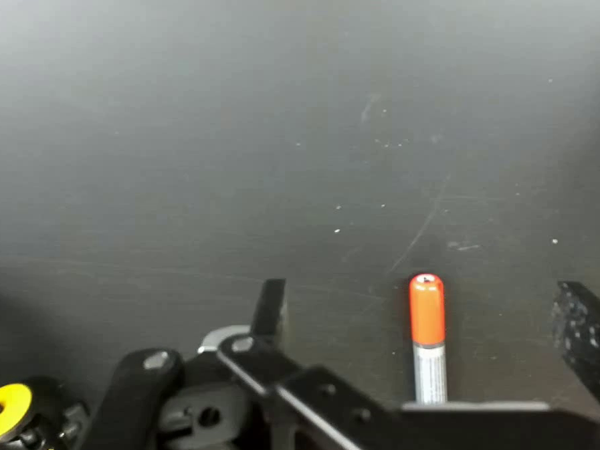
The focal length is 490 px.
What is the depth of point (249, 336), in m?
0.119
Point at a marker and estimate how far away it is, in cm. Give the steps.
Pixel: (428, 317)
Edge pixels: (411, 339), (445, 338)
Size in the image = sqrt((445 - 411)**2 + (339 - 338)**2) = 34 px
Real size ~ 1.8 cm
Distance = focal length * real size / size in the image = 490 * 1.8 / 34 = 25.9 cm
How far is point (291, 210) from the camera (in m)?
0.267
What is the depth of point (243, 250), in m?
0.273
